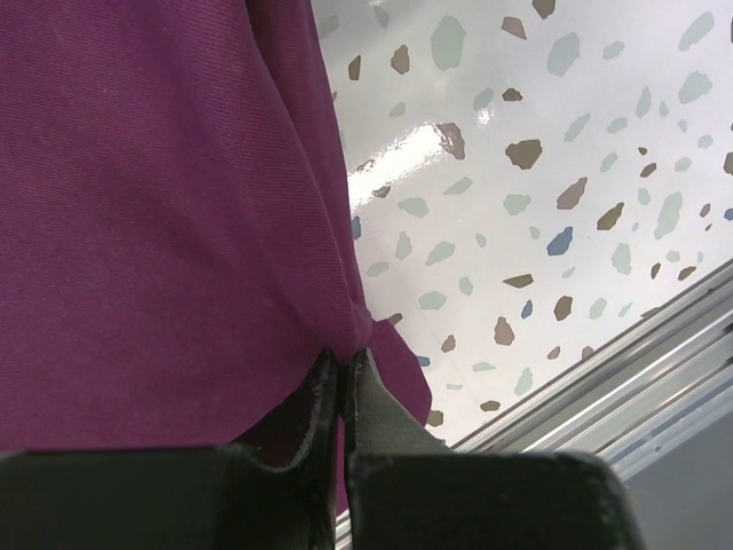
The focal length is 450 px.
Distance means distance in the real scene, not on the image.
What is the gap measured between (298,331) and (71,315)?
87 millimetres

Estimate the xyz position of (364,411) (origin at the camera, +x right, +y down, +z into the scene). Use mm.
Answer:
(-2, 27, 91)

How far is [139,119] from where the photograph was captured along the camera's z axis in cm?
15.4

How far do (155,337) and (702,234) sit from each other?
30.6cm

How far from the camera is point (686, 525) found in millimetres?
379

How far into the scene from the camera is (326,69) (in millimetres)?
185

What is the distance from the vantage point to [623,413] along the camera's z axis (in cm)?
31.1

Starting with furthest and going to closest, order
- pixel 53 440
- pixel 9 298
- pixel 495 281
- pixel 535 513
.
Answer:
pixel 495 281 > pixel 53 440 > pixel 9 298 > pixel 535 513

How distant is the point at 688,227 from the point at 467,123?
0.16 metres

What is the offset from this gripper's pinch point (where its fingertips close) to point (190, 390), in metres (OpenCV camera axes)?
(-0.069, 0.022, 0.038)

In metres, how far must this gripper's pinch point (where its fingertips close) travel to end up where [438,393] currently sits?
0.13

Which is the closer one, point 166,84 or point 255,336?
point 166,84

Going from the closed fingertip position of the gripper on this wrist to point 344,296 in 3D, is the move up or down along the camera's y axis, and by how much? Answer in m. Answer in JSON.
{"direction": "up", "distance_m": 0.019}

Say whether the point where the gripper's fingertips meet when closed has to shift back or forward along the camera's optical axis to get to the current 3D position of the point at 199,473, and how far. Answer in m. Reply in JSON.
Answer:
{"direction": "back", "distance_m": 0.116}

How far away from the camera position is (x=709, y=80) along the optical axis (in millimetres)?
230

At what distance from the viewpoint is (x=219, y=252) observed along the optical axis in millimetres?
170

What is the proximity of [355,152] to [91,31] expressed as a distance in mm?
104

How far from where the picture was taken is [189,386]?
0.609 feet

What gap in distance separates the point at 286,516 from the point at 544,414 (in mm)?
280

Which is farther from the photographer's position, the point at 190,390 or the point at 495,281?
the point at 495,281

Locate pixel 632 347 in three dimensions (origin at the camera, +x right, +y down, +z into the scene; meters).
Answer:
(0.170, 0.045, 0.291)

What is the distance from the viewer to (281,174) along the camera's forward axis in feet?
0.45

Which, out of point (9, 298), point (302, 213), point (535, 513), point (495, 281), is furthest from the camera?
point (495, 281)

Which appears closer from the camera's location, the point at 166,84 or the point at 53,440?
the point at 166,84

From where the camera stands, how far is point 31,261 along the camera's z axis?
6.34 inches

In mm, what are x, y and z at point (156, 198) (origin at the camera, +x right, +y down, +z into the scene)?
(-80, -29, 163)

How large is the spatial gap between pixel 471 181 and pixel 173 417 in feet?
0.57
